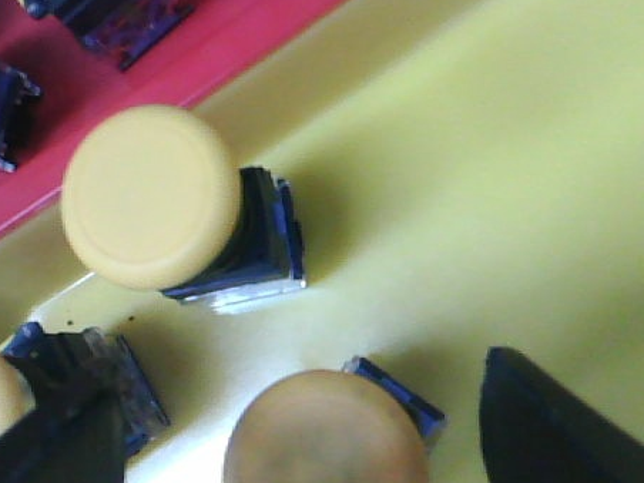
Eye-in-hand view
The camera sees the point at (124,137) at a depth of 14 cm.
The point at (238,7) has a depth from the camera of 23 cm.
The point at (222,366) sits 21 cm from the camera.
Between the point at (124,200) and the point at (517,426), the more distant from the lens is the point at (124,200).
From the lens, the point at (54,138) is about 23 cm away.
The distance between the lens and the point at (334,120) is 22 cm.
